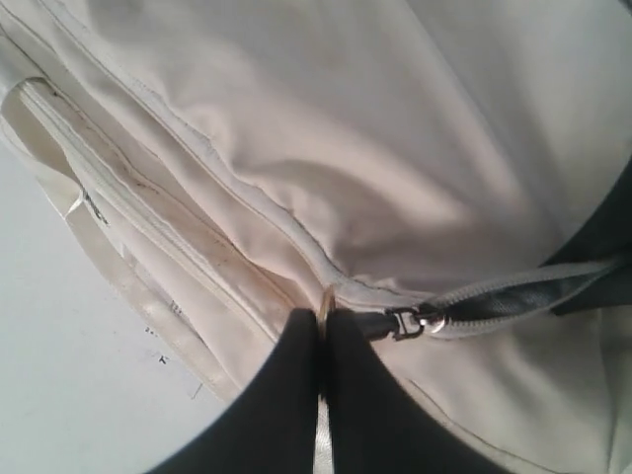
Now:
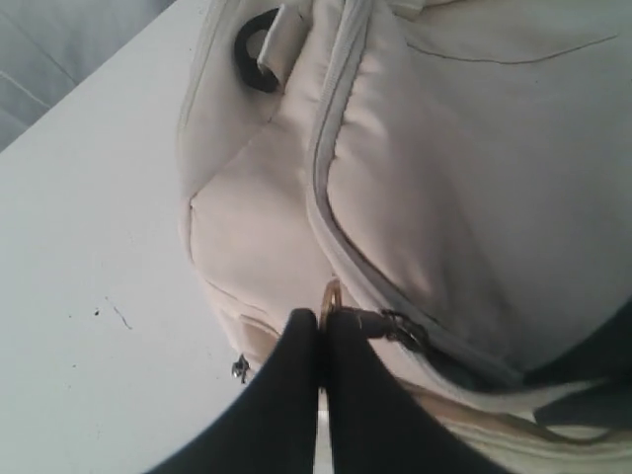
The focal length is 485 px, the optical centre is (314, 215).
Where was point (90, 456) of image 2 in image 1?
out of view
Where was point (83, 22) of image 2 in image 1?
out of view
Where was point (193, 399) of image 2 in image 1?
[55, 360]
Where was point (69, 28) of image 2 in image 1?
out of view
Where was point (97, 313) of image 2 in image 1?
out of view
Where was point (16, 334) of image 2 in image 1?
out of view
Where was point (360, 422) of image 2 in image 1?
on the gripper
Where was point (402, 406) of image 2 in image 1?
on the gripper
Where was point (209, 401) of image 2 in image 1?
[72, 361]
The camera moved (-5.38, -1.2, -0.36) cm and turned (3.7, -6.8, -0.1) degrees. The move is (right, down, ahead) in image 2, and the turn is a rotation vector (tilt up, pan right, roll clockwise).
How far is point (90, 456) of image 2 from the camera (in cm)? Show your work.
Same point in image 1: out of view, so can't triangulate
Depth by eye ≈ 38.1 cm
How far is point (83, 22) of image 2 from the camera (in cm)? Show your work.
Same point in image 1: out of view, so can't triangulate
Depth by eye ≈ 56.1 cm
